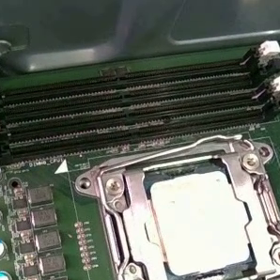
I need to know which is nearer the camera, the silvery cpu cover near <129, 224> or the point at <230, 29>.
the silvery cpu cover near <129, 224>
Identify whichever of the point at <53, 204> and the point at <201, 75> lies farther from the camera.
the point at <201, 75>
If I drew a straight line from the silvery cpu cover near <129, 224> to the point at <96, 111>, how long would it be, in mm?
59 mm
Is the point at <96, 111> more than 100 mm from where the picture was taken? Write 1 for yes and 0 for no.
1
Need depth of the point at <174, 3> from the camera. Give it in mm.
176 mm
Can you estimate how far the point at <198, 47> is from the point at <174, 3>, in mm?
42 mm
